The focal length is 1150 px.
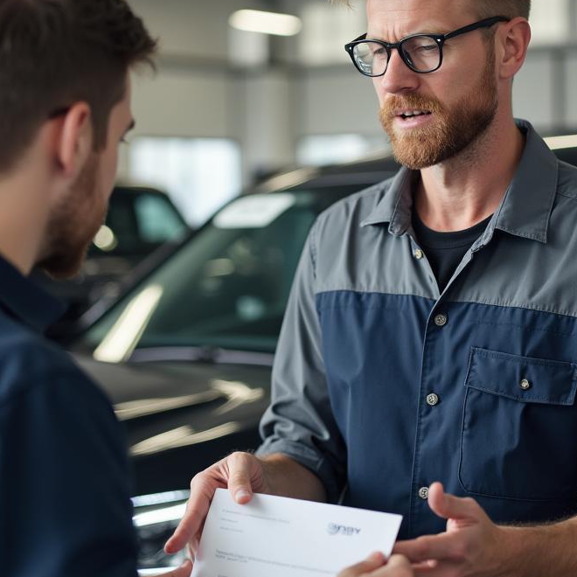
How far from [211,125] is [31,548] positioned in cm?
1940

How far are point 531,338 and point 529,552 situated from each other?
0.37 metres

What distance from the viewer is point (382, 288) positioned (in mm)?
2039

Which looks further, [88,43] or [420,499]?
[420,499]

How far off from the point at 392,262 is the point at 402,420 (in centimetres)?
28

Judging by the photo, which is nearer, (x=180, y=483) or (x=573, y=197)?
(x=573, y=197)

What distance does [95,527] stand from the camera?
1.06m

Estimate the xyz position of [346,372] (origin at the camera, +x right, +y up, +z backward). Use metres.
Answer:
(0.10, -0.15, -2.03)

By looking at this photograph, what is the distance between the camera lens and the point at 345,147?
20381 mm

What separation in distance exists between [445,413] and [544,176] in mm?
440

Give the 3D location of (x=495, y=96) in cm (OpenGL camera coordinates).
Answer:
(36, 33, -203)

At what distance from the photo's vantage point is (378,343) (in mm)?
2007

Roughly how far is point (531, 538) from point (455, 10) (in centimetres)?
92

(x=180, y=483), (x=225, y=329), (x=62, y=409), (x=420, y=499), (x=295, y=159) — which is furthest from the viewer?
(x=295, y=159)

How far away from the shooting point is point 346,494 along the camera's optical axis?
2.08 metres

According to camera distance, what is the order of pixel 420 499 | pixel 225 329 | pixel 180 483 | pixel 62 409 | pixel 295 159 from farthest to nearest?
pixel 295 159 → pixel 225 329 → pixel 180 483 → pixel 420 499 → pixel 62 409

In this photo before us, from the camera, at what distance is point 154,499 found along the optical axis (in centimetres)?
259

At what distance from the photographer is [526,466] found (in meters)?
1.85

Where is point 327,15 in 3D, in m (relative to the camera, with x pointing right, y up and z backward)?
(0.67, 4.70, -19.97)

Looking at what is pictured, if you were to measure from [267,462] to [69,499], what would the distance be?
3.13 ft

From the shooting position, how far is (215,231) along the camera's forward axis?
387cm

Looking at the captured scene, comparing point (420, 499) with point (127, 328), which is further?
point (127, 328)

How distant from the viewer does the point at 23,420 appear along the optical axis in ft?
3.45
